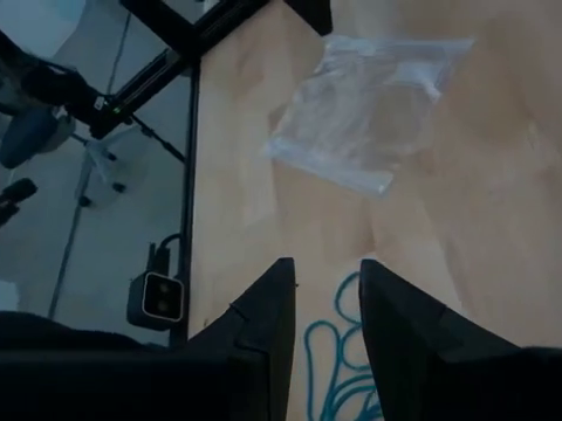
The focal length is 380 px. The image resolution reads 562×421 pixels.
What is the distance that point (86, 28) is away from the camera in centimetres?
387.9

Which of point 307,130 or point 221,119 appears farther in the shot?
point 221,119

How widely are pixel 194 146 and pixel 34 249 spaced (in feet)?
8.57

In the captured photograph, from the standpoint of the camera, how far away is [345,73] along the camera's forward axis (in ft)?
1.27

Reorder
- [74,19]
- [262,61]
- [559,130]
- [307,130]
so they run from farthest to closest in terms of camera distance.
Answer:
1. [74,19]
2. [262,61]
3. [307,130]
4. [559,130]

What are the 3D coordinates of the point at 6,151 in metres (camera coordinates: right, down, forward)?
(-1.457, -0.313, 2.020)

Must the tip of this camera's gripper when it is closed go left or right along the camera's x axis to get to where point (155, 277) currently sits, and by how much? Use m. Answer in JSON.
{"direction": "left", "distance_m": 0.131}

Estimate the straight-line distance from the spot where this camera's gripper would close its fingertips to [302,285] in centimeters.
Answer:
20.3

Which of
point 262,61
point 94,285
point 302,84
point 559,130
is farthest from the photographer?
point 94,285

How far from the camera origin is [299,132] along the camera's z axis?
1.282 feet

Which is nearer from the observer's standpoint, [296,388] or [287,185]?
[296,388]

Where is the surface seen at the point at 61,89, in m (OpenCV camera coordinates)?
(-0.377, -0.208, 0.655)

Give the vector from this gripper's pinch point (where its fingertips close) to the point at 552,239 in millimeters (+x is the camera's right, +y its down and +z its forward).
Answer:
(144, -3, 107)

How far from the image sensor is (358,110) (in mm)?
352

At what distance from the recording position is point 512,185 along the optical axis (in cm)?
24.1

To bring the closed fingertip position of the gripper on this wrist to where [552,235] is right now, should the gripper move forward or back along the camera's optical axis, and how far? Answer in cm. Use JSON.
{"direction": "forward", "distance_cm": 10.7}

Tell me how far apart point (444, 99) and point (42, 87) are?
2.071ft

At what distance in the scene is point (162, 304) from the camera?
0.35 metres

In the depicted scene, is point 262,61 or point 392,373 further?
point 262,61

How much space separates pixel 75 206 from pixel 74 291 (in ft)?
2.22

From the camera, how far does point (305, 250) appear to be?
12.62 inches

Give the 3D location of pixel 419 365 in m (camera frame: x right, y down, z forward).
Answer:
(0.023, 0.026, 0.064)

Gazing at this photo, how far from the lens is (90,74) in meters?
3.33

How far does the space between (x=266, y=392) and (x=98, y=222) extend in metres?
2.34

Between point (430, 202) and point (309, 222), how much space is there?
4.05 inches

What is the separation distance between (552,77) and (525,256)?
13.0 cm

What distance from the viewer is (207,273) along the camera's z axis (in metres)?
0.39
